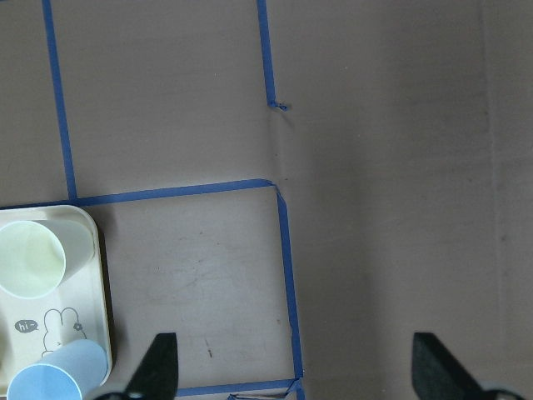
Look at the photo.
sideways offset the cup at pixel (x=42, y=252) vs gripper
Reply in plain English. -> About 28 centimetres to the left.
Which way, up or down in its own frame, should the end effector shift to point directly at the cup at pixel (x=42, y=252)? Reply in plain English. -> The gripper should go down.
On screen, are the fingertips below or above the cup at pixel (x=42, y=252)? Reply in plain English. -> In the photo, the fingertips are below the cup at pixel (x=42, y=252).
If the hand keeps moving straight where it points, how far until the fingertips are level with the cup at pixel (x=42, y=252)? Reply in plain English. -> 29 centimetres from the fingertips.
